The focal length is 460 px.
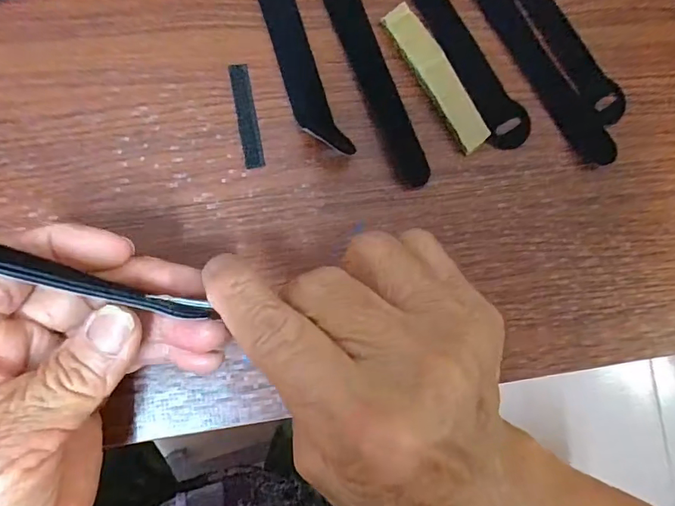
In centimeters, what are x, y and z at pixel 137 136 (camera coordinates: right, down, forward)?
(-10.0, -5.9, 23.2)

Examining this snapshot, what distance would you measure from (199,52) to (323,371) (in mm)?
189

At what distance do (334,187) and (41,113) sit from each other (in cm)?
14.8

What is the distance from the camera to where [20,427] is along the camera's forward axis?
13.5 centimetres

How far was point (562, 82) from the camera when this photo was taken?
27.2 cm

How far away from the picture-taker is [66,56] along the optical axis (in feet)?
0.754

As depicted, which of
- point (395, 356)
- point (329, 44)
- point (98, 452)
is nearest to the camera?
point (395, 356)

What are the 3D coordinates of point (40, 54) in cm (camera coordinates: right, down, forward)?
(-14.8, -9.9, 22.8)

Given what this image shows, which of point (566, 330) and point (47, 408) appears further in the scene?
point (566, 330)

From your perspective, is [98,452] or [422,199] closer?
[98,452]

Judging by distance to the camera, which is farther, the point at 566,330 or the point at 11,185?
the point at 566,330

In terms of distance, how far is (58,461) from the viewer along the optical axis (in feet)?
0.476

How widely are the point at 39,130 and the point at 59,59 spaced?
3.8cm

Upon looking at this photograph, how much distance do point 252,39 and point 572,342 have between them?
0.777ft

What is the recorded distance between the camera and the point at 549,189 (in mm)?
262

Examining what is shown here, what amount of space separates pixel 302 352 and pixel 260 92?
0.161 meters

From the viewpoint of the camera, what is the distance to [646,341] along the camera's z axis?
26.8 centimetres

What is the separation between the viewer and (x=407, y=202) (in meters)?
0.248

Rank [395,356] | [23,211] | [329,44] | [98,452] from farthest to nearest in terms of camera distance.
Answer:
[329,44] → [23,211] → [98,452] → [395,356]

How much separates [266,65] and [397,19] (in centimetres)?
7.4

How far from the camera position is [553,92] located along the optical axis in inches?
10.65

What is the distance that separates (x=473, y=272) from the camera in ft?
0.825

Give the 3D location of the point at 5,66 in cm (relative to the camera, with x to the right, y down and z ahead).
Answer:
(-16.2, -9.1, 22.3)
